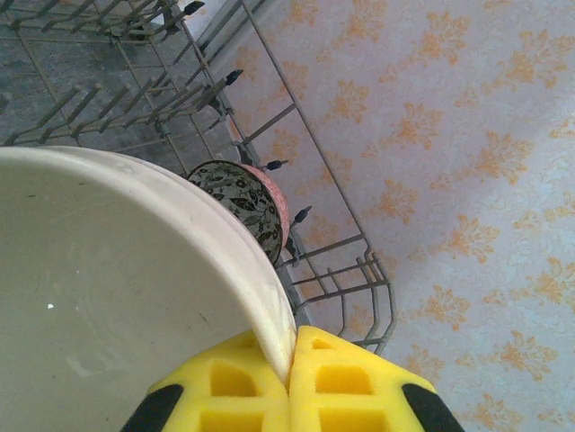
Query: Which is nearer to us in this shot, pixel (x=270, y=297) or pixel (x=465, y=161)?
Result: pixel (x=270, y=297)
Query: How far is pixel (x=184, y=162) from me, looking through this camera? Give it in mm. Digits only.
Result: 427
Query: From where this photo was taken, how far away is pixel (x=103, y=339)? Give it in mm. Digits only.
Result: 127
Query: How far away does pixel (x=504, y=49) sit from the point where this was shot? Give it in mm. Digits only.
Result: 342
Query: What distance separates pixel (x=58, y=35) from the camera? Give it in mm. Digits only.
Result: 369
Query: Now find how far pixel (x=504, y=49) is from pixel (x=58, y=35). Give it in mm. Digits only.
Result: 458
